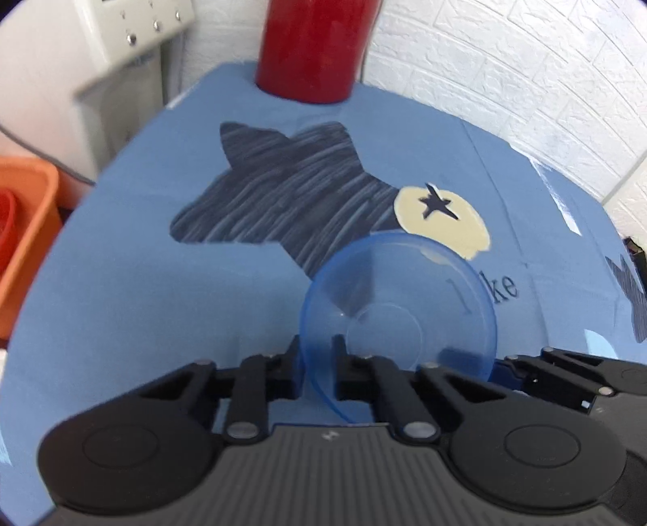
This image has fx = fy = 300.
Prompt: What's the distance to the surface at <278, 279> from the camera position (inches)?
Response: 7.6 in.

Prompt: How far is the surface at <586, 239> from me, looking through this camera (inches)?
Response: 14.5 in.

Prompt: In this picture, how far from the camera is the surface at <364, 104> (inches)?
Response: 14.6 in.

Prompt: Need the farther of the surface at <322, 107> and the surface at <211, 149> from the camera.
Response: The surface at <322, 107>.

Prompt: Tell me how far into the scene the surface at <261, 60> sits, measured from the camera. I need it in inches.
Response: 12.3 in.

